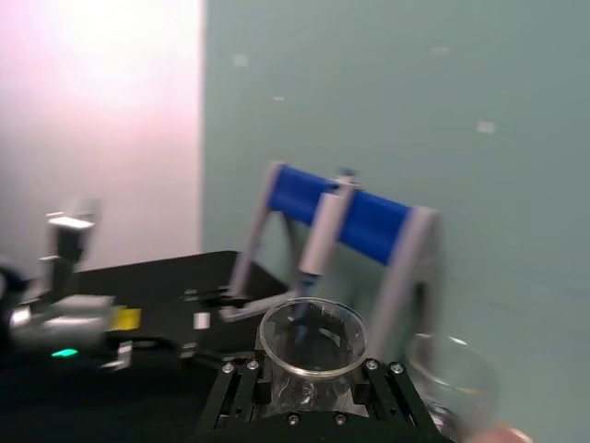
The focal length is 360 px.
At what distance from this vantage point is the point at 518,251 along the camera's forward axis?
38.8 cm

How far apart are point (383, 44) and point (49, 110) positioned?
2.626ft

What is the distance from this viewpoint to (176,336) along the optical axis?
0.376 m

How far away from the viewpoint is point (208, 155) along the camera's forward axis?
1060mm

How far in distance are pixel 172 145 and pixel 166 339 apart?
2.597 ft

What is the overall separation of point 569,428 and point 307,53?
2.082ft

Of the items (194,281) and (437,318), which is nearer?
(437,318)

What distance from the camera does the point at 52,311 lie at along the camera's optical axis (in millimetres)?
343

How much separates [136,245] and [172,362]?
0.669 m

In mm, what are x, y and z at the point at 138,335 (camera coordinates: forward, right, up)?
(365, -156, -115)

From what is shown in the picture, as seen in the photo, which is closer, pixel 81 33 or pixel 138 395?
pixel 138 395

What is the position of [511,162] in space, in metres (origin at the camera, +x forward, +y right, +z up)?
(0.385, 0.233, 0.063)

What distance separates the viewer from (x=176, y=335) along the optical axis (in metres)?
0.377

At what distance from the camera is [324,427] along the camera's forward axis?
107 mm

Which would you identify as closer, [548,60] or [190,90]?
[548,60]

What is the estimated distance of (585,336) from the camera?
0.346 meters

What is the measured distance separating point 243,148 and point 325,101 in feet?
1.024

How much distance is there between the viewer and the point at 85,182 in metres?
0.961

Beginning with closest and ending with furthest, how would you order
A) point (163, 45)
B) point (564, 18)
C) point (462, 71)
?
point (564, 18) < point (462, 71) < point (163, 45)

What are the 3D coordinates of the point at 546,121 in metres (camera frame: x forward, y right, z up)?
(0.355, 0.250, 0.099)

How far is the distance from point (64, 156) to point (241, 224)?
485 mm

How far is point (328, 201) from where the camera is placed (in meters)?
0.441

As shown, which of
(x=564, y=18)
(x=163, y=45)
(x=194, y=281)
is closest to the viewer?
(x=564, y=18)
